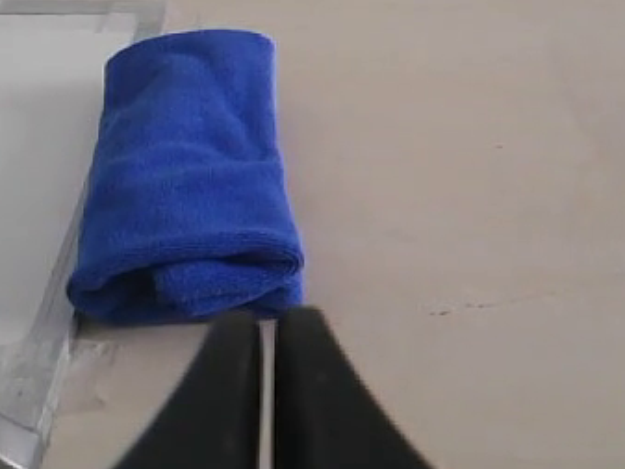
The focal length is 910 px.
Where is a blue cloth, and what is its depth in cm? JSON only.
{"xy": [188, 240], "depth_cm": 32.8}
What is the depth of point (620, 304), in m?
0.347
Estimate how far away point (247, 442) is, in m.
0.085
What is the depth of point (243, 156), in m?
0.385
